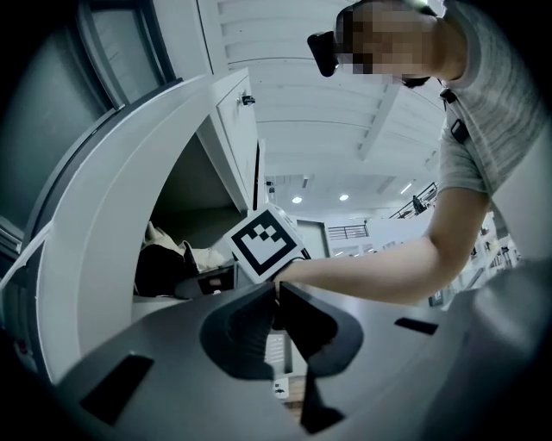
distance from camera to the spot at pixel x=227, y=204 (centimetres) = 35
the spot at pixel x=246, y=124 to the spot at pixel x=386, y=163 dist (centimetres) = 245
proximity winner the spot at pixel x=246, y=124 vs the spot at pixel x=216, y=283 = spot at pixel x=216, y=283
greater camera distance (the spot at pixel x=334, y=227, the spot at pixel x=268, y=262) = spot at pixel x=334, y=227
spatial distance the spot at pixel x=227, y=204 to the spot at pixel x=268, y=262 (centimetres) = 27
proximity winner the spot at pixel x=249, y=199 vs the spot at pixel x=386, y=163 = spot at pixel x=249, y=199
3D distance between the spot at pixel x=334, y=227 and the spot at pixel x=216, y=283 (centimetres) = 560
